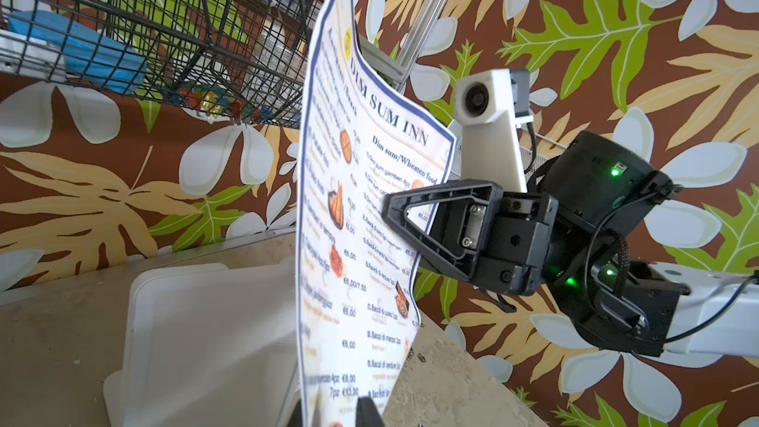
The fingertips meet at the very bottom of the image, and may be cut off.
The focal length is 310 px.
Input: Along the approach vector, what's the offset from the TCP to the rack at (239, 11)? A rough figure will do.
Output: Still 15 in.
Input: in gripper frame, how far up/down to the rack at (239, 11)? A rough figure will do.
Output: Move the gripper 6 in up.
